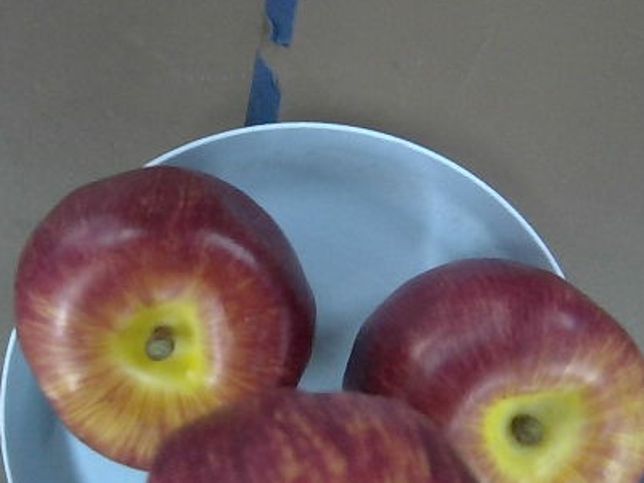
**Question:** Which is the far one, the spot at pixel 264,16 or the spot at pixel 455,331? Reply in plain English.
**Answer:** Between the spot at pixel 264,16 and the spot at pixel 455,331, the object deeper in the scene is the spot at pixel 264,16.

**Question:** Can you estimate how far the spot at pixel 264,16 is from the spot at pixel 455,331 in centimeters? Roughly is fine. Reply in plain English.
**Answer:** A straight line from the spot at pixel 455,331 to the spot at pixel 264,16 would be 12 cm long.

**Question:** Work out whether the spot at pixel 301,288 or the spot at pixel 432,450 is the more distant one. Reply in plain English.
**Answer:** Checking the spot at pixel 301,288 against the spot at pixel 432,450, the farther from the camera turns out to be the spot at pixel 301,288.

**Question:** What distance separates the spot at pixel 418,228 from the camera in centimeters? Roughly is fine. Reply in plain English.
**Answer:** From where the picture was taken, the spot at pixel 418,228 is about 24 cm away.

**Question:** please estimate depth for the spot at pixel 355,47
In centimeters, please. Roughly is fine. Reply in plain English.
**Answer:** The spot at pixel 355,47 sits 24 cm from the camera.

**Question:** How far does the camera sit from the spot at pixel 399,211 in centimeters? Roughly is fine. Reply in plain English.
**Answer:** From the lens, the spot at pixel 399,211 is about 24 cm away.

